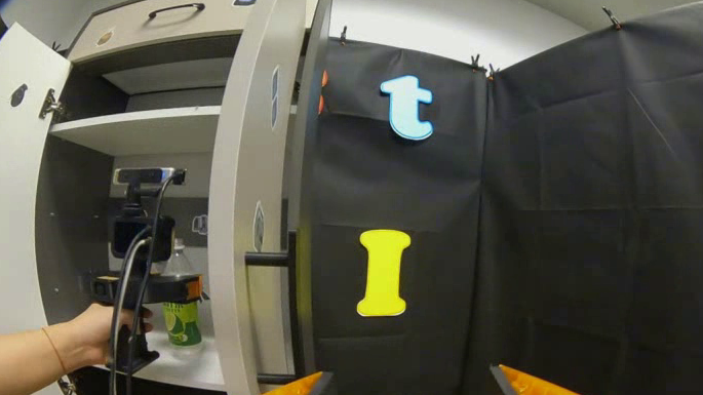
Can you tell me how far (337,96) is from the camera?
108.6 cm

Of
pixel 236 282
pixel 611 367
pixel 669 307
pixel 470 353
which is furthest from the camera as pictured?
pixel 470 353

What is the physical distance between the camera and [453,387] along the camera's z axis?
1035 mm

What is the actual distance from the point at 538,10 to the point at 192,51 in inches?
115.68

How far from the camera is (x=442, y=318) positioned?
106.7 cm

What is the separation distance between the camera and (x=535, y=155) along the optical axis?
3.094ft

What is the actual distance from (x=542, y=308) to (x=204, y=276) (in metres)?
0.920

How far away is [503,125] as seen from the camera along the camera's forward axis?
3.684ft

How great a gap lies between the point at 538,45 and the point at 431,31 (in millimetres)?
1034

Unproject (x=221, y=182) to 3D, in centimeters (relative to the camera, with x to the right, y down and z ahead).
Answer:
(-7.2, -1.1, 17.1)

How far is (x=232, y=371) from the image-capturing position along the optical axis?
0.519 ft

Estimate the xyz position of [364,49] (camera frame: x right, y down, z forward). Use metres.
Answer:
(0.029, -0.644, 1.153)

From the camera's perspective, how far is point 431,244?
1095mm

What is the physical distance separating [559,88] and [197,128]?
40.32 inches

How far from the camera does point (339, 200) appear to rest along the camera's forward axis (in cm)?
104.0

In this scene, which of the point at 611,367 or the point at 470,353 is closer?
the point at 611,367

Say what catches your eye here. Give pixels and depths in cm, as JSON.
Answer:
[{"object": "drawer", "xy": [178, 24], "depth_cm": 43.8}]

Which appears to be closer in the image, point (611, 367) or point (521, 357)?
point (611, 367)
